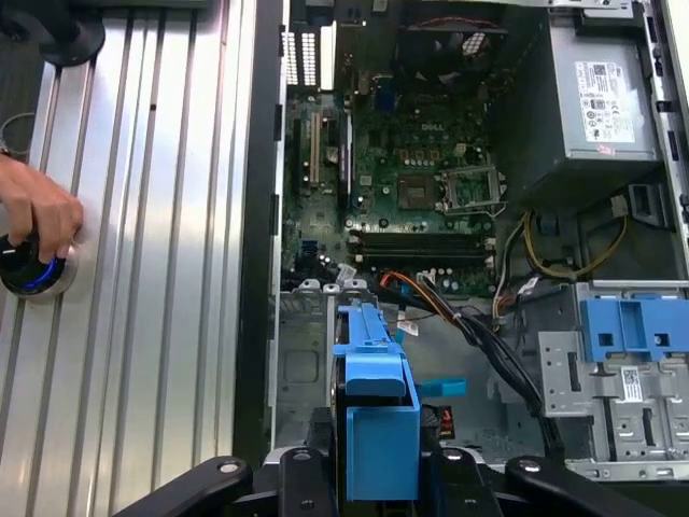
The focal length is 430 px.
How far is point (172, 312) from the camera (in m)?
0.464
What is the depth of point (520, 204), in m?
0.457
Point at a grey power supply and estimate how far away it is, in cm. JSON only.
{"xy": [603, 96], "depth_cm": 36.5}
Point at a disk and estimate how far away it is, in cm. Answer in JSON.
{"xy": [376, 372], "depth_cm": 12.6}
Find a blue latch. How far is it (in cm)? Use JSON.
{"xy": [635, 329], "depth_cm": 31.3}
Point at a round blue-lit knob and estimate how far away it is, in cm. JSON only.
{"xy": [28, 274], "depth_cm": 42.8}
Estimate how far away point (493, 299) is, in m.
0.473
